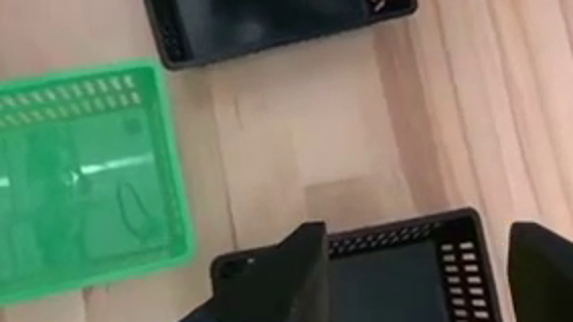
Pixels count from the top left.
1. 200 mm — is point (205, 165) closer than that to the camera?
nope
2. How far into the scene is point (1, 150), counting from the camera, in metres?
0.407 m
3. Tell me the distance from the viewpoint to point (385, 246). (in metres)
0.408 m
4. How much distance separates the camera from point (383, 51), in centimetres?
44.0 cm
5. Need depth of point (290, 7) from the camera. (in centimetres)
43.8 cm
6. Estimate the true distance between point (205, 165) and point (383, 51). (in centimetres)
14.1 cm
